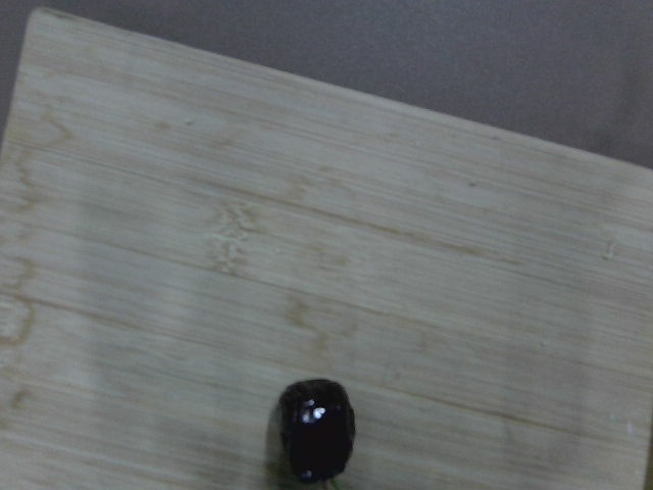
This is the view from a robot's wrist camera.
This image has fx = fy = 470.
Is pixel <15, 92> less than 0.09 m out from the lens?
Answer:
no
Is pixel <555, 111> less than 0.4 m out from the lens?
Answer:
yes
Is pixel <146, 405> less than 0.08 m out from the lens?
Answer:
no
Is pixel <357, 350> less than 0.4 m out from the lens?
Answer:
yes
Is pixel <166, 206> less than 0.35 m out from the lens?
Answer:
yes
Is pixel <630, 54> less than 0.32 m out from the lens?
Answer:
yes
